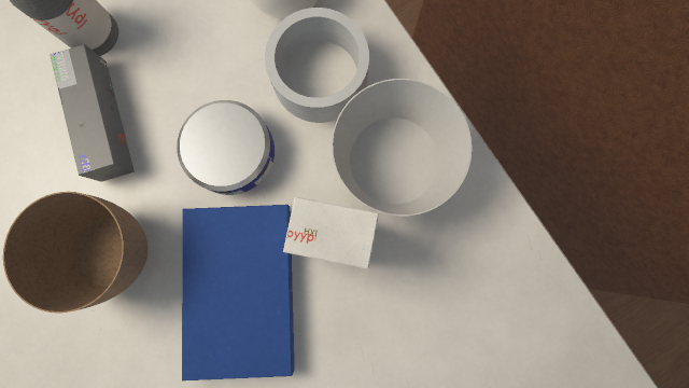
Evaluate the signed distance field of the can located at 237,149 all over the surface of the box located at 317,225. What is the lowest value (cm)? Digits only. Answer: 4.9
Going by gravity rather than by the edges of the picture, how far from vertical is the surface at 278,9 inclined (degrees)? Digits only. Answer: 6
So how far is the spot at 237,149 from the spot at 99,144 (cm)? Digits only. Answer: 12.2
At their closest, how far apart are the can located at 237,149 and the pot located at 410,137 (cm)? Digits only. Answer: 6.4
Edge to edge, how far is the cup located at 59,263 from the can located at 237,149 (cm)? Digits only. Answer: 5.8
